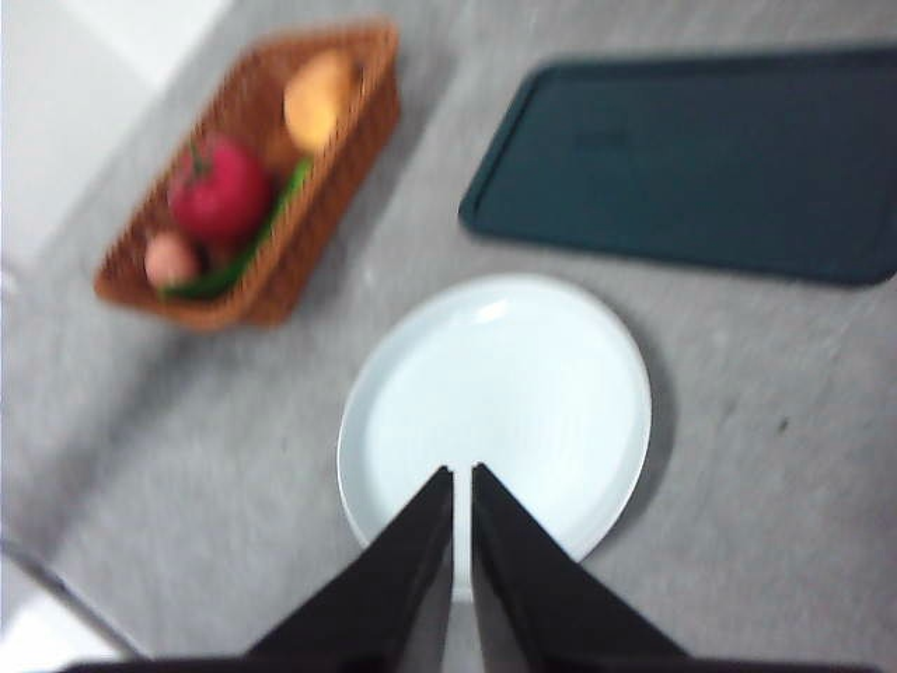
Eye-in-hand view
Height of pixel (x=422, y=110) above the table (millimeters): 0
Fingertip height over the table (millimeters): 208
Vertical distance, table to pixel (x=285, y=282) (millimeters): 24
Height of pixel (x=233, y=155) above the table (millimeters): 65
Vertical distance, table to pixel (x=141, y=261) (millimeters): 44
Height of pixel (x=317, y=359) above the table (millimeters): 0
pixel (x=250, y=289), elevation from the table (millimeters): 57
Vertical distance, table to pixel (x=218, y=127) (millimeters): 47
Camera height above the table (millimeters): 318
